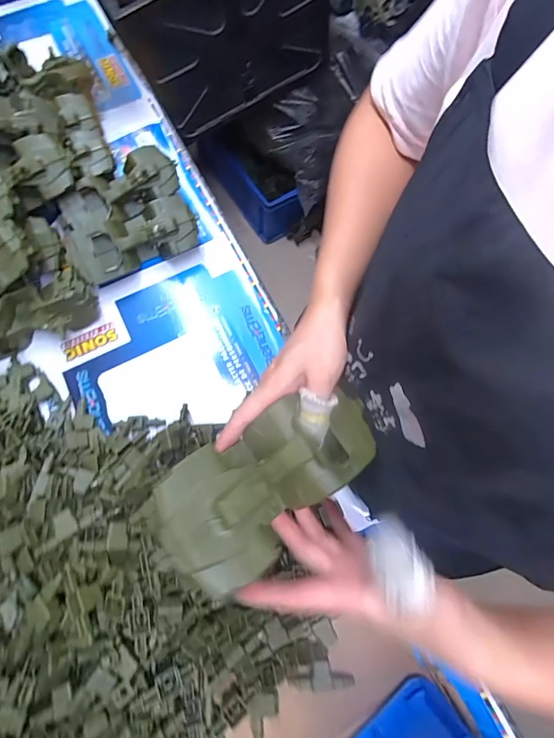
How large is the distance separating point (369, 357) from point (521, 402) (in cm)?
11.2

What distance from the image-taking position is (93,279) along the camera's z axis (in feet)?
1.65

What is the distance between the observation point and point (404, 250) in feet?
0.70

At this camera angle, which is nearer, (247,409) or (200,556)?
(200,556)

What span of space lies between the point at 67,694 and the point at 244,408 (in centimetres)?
33.5

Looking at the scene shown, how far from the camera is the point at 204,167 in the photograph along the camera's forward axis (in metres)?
1.41

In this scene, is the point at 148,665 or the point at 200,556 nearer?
the point at 200,556

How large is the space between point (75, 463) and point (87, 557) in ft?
0.37

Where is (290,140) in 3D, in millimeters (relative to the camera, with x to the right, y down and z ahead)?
(30, -654, 1023)

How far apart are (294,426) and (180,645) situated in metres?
0.28

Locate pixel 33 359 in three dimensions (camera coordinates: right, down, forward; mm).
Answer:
(-339, -19, 506)

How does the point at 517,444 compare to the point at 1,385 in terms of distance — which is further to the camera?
the point at 1,385

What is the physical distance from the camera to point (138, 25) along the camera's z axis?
0.62m

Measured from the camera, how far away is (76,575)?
1.258ft

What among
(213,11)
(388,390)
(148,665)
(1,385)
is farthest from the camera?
(213,11)

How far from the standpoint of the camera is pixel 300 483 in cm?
29.6

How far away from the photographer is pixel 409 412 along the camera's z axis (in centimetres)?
26.2

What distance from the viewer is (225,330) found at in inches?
21.50

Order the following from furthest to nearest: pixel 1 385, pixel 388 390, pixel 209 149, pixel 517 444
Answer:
pixel 209 149 > pixel 1 385 > pixel 388 390 > pixel 517 444

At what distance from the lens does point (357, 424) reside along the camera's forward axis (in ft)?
1.03

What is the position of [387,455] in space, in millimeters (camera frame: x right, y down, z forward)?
(81, 61, 309)

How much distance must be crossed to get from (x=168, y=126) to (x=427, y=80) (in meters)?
0.52

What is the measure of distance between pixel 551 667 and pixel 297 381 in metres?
0.22
